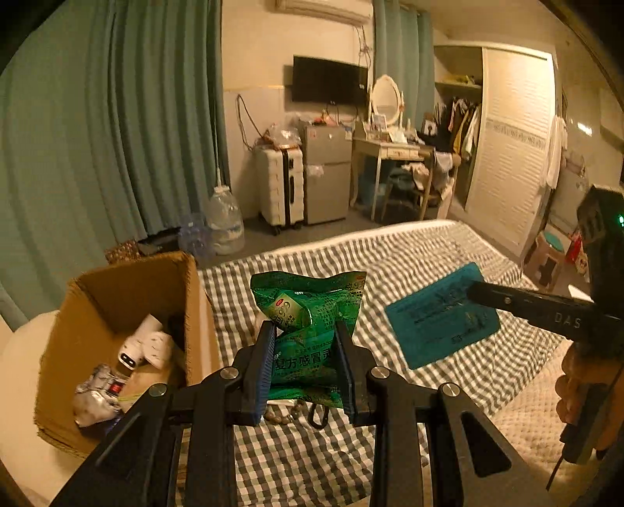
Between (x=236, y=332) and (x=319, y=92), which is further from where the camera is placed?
(x=319, y=92)

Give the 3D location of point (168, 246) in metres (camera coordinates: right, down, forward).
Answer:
(-1.002, -0.141, 1.587)

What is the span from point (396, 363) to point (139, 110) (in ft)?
6.841

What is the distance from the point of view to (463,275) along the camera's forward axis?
16.6 centimetres

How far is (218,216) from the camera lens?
55.66 inches

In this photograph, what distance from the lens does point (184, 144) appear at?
4.967 ft

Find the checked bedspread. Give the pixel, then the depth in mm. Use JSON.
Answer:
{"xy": [429, 250], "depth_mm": 544}

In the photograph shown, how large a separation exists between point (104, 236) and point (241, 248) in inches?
38.67

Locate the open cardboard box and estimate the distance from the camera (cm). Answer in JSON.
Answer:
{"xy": [117, 296], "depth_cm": 29.0}

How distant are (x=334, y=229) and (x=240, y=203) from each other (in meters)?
0.809

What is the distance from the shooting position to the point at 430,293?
0.181 m

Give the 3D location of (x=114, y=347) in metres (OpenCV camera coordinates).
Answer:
(-0.329, 0.142, 0.303)

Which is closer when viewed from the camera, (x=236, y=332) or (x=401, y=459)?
(x=401, y=459)

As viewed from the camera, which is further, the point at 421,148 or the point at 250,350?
the point at 421,148

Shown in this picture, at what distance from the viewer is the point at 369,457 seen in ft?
0.700

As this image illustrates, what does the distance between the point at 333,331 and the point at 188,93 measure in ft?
6.463

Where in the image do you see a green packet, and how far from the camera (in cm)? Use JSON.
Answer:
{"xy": [308, 312], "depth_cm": 10.6}

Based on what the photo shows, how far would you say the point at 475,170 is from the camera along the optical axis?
1738 mm

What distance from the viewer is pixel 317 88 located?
153.1cm

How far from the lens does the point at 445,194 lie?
1.498m
